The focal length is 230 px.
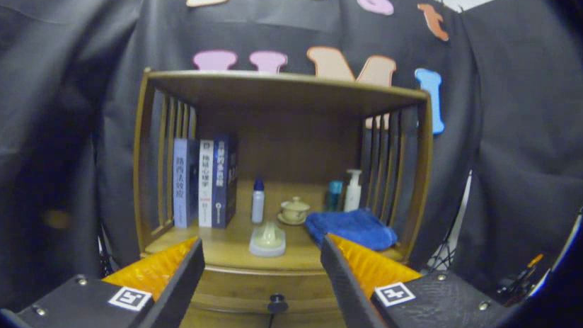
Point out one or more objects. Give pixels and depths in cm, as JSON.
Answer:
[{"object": "bench", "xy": [230, 249], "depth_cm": 43.8}, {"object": "pale dish", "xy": [267, 239], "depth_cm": 44.4}, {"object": "blue cloth", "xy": [351, 227], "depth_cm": 48.8}, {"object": "bottle", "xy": [257, 200], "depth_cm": 62.4}, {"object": "small dark knob", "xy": [277, 304], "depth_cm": 34.7}, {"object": "cup", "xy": [294, 209], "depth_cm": 62.4}]

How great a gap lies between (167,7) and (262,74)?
2.393 ft

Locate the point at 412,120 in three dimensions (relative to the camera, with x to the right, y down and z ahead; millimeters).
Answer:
(466, -179, 786)

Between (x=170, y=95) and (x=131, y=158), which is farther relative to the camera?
(x=131, y=158)

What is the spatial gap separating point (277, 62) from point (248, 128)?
0.941 feet

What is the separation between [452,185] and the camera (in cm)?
85.9

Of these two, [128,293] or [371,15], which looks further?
[371,15]

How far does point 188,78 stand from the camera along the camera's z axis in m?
0.350

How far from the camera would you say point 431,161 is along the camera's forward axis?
40.3 centimetres

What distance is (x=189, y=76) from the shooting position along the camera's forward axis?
346 millimetres

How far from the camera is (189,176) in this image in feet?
1.742

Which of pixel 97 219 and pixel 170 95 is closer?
pixel 170 95

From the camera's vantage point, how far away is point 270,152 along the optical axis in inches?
28.49

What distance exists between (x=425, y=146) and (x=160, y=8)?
1.022 meters

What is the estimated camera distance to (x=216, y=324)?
364mm

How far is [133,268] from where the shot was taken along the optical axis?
0.276 feet

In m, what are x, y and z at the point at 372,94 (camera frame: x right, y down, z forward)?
(0.165, -0.154, 0.422)

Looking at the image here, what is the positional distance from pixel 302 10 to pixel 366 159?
2.270ft
